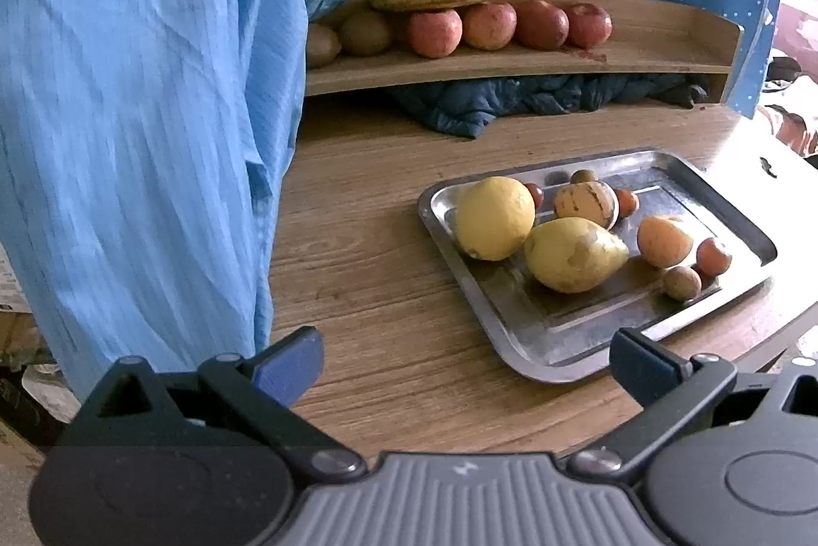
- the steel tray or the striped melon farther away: the steel tray
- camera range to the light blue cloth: 159 mm
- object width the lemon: 55 mm
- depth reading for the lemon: 298 mm
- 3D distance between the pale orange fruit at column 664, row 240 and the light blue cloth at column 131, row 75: 352 mm
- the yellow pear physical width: 61 mm
